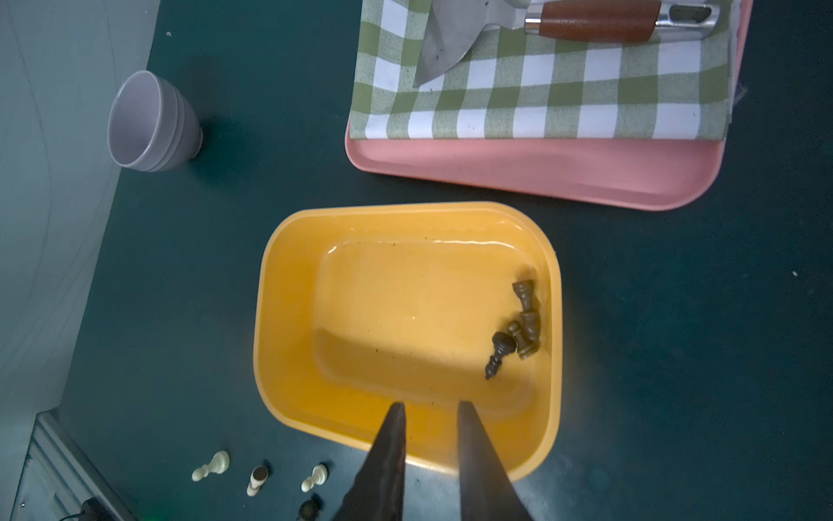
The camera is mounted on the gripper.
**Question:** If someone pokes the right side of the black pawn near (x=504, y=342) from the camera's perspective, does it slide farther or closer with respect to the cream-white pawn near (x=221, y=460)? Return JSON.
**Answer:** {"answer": "closer"}

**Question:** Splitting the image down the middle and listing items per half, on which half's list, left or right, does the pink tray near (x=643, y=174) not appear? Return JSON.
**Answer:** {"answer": "left"}

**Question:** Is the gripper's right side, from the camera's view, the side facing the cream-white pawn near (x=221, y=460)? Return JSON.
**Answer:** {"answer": "no"}

